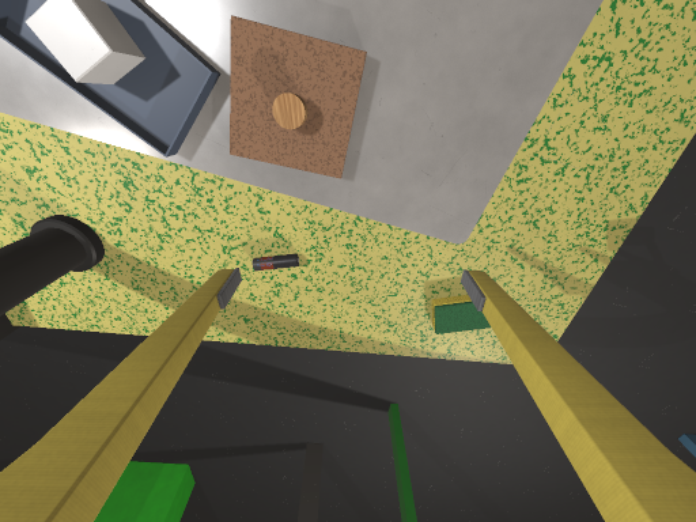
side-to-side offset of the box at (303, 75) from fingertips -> Left: 5.4 centimetres
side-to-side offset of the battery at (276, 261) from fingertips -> Left: 11.6 centimetres
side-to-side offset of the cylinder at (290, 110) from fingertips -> Left: 6.8 centimetres
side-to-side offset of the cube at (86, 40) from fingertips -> Left: 25.6 centimetres
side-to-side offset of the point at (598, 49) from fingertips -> Right: 28.1 centimetres
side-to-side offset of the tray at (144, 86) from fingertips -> Left: 24.7 centimetres
